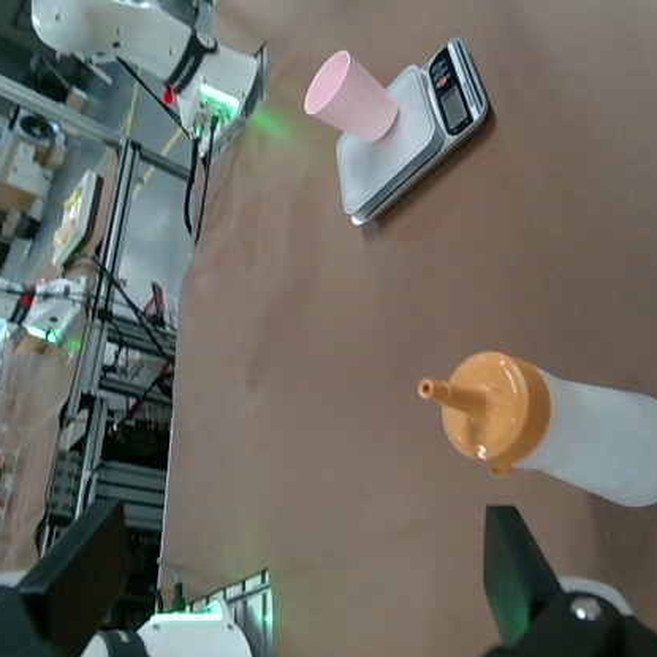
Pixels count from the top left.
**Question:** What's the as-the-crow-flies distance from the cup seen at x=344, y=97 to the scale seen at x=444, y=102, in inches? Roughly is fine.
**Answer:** roughly 4 inches

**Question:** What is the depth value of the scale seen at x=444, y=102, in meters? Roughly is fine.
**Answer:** roughly 0.66 meters

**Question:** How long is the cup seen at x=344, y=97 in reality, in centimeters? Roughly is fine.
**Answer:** roughly 11 centimeters

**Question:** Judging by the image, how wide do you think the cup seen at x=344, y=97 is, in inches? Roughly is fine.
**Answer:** roughly 3 inches

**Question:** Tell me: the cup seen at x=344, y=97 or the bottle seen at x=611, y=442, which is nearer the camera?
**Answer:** the bottle

